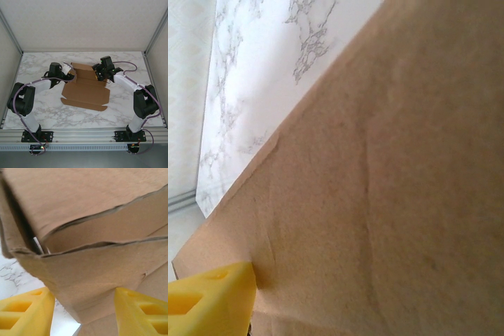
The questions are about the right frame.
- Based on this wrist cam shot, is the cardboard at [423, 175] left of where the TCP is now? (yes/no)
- no
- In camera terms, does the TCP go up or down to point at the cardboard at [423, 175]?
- up
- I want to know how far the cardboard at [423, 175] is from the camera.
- 2.1 inches
